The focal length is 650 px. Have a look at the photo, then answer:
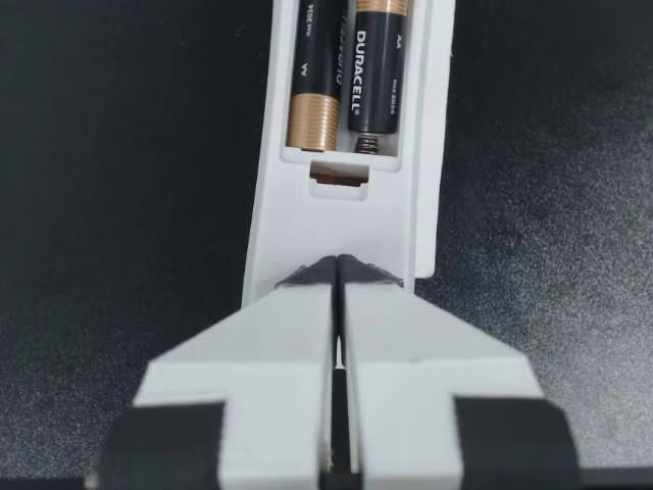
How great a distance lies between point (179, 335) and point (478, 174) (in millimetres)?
103

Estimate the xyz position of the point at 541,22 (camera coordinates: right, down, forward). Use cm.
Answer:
(6.2, -7.0, 20.9)

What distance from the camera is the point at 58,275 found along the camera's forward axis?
19.4cm

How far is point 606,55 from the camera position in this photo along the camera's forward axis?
208 mm

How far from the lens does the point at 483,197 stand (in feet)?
0.661

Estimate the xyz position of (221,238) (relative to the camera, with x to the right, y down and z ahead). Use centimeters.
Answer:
(-3.8, -0.1, 19.7)

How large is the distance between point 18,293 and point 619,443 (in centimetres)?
18.3

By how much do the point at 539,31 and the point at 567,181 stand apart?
5.0 cm

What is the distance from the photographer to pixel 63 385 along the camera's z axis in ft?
0.624

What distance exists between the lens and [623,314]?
19.8 cm

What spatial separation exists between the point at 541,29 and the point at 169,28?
0.388 ft

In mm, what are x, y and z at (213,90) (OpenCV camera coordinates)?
(-41, -47, 203)

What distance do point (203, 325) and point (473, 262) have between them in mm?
83

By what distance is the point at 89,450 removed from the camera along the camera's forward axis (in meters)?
0.188

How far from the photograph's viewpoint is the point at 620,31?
0.686 feet

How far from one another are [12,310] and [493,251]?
14.5cm

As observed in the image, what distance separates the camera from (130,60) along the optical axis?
20.4 cm

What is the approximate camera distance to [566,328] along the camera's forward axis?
0.196 metres
